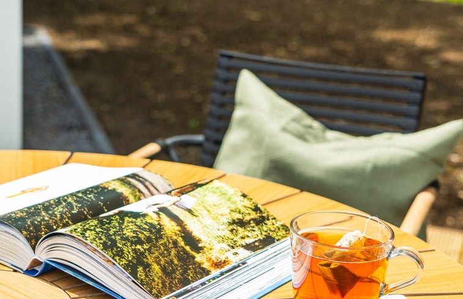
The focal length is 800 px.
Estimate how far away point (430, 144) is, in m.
1.242
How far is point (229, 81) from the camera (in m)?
1.625
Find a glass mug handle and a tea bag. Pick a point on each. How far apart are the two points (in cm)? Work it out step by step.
Glass mug handle: pixel (404, 282), depth: about 76.5 cm
Tea bag: pixel (338, 270), depth: about 73.5 cm
Difference in the image plane: about 6.9 cm
Depth difference = 76.5 - 73.5 = 3.0 cm
Distance = sqrt(difference in the image plane^2 + depth difference^2) = sqrt(6.9^2 + 3.0^2) = 7.5 cm
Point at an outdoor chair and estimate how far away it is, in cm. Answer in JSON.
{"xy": [317, 99], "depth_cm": 156.0}
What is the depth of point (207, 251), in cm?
80.9
